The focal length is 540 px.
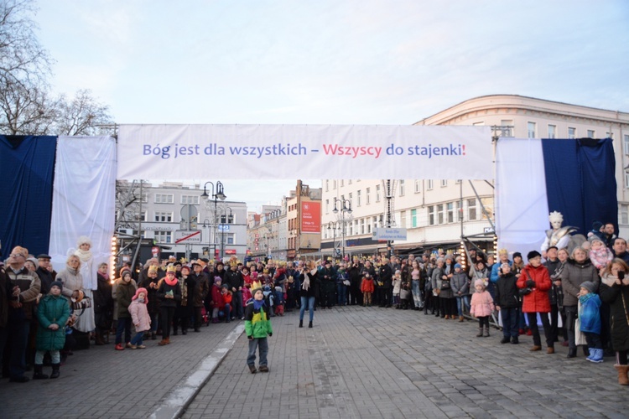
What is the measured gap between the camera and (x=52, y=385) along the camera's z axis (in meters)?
8.06

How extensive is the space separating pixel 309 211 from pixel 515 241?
51.0 m

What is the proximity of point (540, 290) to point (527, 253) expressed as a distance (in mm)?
2956

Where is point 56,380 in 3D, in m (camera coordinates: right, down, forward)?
(-4.03, 2.68, 8.38)

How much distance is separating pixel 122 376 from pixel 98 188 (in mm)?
5838

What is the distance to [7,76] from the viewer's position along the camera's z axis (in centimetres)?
2277

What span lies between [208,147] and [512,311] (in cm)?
807

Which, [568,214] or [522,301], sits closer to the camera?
[522,301]

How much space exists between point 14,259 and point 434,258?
14.2 m

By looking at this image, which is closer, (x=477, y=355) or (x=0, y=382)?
(x=0, y=382)

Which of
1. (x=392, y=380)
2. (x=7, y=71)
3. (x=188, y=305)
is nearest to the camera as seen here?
(x=392, y=380)

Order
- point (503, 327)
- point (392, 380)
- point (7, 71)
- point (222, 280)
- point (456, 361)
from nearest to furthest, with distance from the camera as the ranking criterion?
point (392, 380), point (456, 361), point (503, 327), point (222, 280), point (7, 71)

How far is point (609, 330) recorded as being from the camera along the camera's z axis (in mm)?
9289

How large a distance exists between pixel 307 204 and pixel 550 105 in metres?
28.9

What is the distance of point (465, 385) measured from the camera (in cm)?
758

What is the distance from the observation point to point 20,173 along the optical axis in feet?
41.1

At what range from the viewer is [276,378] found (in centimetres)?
847

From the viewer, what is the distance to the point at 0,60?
74.4 ft

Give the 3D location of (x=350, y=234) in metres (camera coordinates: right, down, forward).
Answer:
(4.66, 3.16, 68.44)

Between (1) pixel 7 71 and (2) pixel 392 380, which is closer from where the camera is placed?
(2) pixel 392 380

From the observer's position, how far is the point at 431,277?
18547 mm

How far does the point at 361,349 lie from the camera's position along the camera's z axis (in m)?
11.2

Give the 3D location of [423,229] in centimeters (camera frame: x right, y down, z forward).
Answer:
(1061, 191, 5197)
